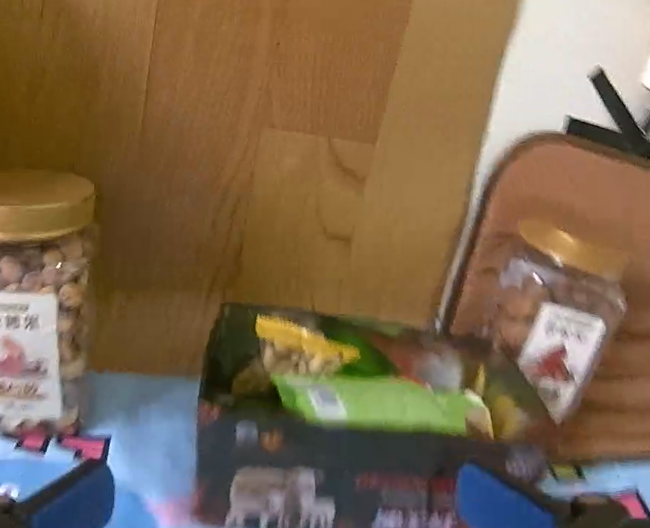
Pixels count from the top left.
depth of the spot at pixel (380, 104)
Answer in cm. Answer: It's 42.2 cm away.
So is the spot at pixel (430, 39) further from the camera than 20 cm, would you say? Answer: yep
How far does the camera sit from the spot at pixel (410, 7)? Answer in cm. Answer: I'd say 38.9 cm.
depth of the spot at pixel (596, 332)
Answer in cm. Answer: 39.2 cm from the camera.
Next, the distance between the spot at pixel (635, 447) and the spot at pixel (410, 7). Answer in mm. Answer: Best guess: 427 mm.
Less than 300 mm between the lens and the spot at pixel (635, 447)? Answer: nope
